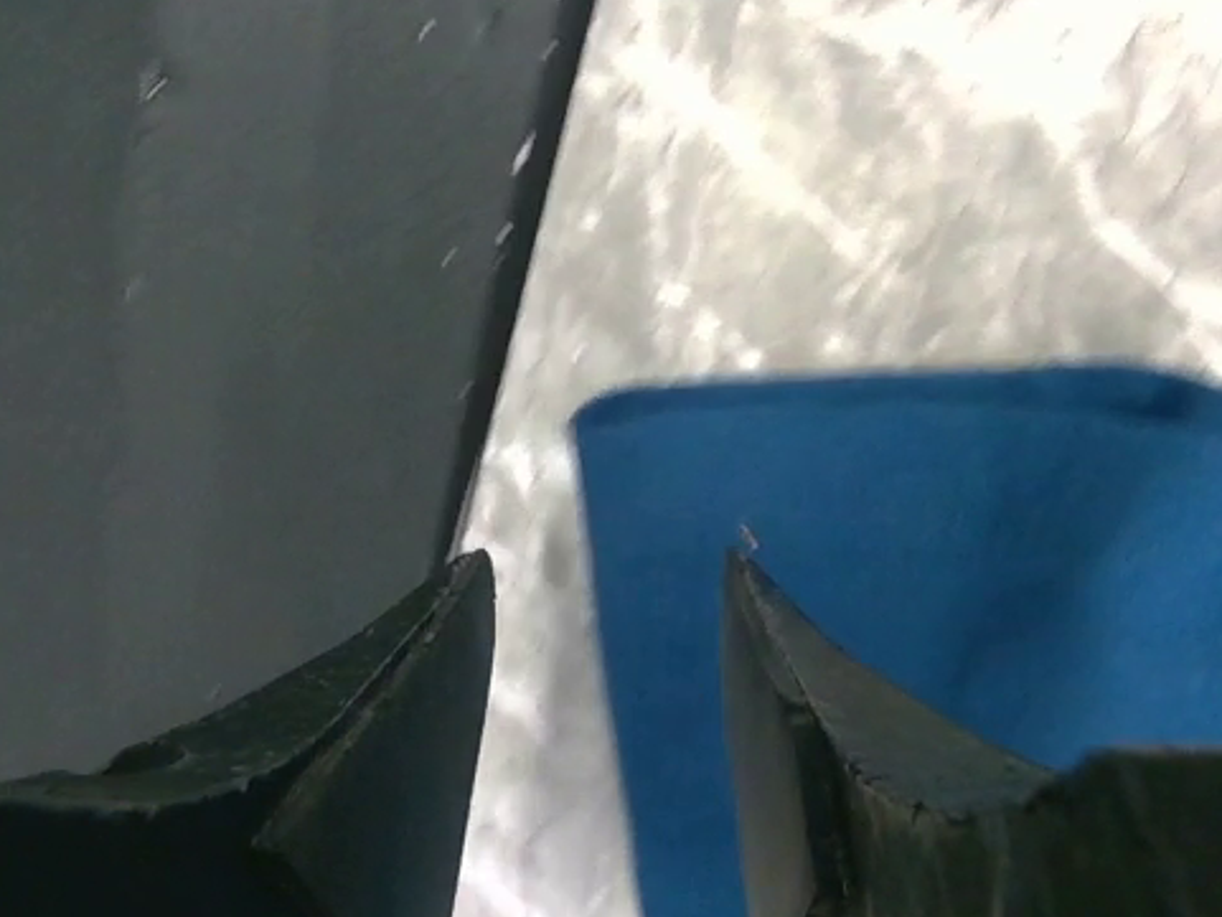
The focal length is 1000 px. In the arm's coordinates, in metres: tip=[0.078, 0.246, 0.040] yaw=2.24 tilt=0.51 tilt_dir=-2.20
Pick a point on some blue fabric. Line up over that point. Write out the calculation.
Blue fabric: pixel (1088, 560)
Spot straight below the gripper: (634, 496)
Gap right in the image: about 0.077 m
Gap up in the image: about -0.005 m
Image right, in the arm's axes = (cos(yaw), sin(yaw)) = (cos(2.24), sin(2.24)) = (-0.620, 0.784)
Image up, in the arm's axes = (-sin(yaw), cos(yaw)) = (-0.784, -0.620)
Move = gap right * image right + gap up * image up = 0.077 * (-0.620, 0.784) + (-0.005) * (-0.784, -0.620) = (-0.044, 0.063) m
Target = tip + move = (0.078, 0.246) + (-0.044, 0.063) = (0.034, 0.309) m
Distance to move = sqrt((-0.044)^2 + 0.063^2) = 0.077 m
Lined up to begin with (within 0.02 m)? 0.077 >= 0.02, so no
